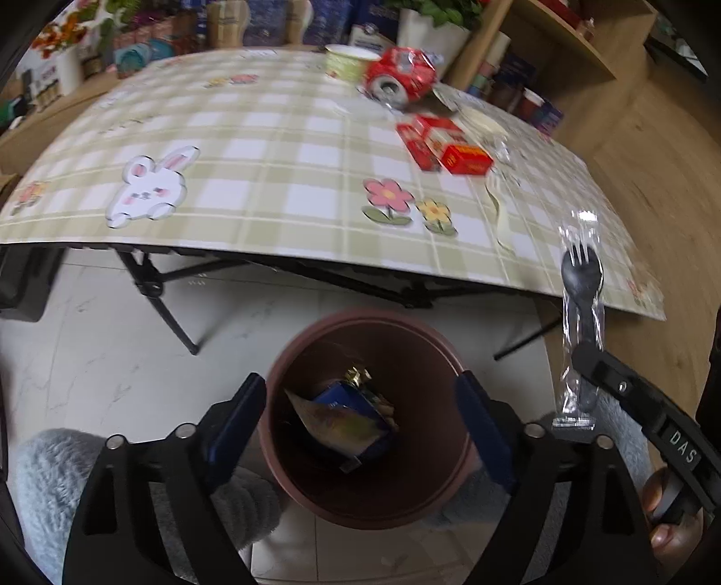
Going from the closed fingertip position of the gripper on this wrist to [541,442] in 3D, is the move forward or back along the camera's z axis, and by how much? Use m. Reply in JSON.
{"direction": "back", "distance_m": 0.069}

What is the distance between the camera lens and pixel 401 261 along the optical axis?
0.180 metres

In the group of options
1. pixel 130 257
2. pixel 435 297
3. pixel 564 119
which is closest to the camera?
pixel 130 257

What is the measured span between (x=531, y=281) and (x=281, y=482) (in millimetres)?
298

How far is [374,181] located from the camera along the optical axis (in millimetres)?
214

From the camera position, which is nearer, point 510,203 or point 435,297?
point 510,203

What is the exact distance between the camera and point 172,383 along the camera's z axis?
513 mm

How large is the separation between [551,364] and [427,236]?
34.86 inches

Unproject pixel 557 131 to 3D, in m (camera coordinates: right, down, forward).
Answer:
(0.658, -0.556, 0.613)

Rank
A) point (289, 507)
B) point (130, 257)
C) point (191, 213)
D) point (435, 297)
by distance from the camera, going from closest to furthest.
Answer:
point (191, 213) → point (130, 257) → point (435, 297) → point (289, 507)

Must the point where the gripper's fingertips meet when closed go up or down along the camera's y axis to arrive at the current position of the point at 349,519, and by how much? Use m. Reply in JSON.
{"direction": "down", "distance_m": 0.186}

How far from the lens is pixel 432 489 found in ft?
0.858

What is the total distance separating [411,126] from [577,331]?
0.885ft

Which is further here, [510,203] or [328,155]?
[510,203]

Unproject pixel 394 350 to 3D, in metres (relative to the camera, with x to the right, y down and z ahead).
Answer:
(0.052, 0.075, 0.398)

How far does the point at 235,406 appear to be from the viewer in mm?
79

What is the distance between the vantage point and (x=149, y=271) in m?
0.300

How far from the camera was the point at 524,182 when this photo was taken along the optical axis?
307 millimetres

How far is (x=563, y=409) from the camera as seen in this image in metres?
0.133

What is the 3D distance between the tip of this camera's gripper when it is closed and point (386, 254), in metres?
0.084

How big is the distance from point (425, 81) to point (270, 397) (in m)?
0.416

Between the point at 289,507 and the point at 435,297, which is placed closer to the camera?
the point at 435,297

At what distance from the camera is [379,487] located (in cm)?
32.1

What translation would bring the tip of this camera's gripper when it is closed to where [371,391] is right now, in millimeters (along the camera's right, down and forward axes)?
(22, 128, 339)

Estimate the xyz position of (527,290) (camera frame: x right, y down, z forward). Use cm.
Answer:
(14.3, -0.7, 20.4)

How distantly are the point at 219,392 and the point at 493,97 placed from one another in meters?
1.060

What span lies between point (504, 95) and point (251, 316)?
3.048ft
